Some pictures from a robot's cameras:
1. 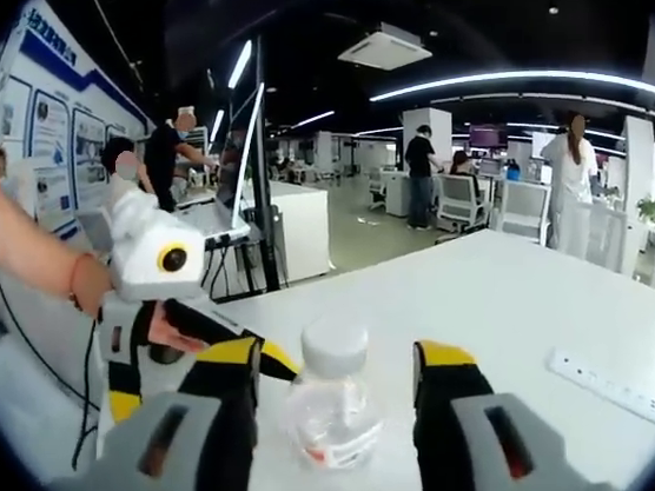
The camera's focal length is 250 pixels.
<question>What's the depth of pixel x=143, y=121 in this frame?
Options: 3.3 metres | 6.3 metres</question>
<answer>3.3 metres</answer>
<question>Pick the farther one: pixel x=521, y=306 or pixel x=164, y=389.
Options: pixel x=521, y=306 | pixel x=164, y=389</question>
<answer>pixel x=521, y=306</answer>
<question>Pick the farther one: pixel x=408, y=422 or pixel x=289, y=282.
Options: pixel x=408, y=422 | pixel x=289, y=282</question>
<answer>pixel x=289, y=282</answer>
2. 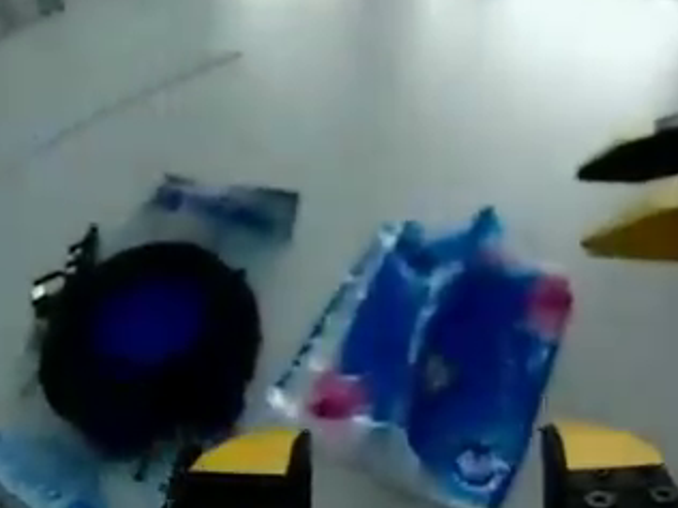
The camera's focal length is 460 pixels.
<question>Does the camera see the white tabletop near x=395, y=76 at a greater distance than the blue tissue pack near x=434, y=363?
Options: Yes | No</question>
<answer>Yes</answer>
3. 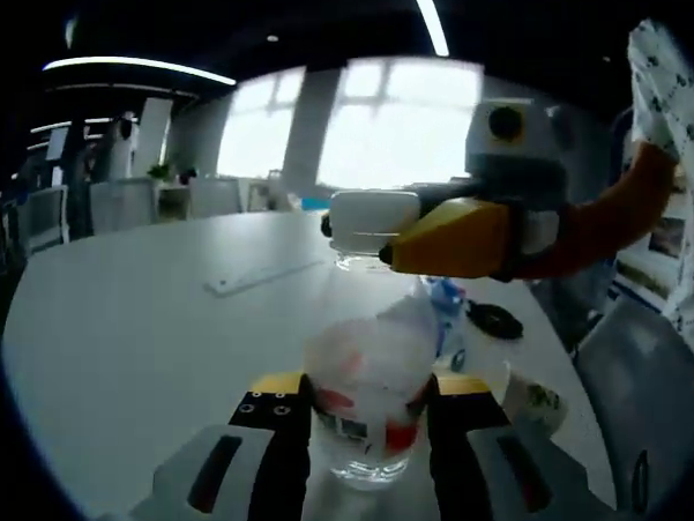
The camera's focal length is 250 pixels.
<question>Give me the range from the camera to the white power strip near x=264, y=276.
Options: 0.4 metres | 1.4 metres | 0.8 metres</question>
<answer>0.4 metres</answer>
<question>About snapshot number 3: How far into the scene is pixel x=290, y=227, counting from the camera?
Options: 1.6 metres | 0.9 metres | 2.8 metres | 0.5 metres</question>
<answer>0.9 metres</answer>
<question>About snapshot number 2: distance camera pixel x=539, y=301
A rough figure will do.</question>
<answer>0.2 metres</answer>
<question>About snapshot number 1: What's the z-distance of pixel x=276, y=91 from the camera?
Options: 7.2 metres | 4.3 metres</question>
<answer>4.3 metres</answer>
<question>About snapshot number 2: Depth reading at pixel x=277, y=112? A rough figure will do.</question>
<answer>0.4 metres</answer>
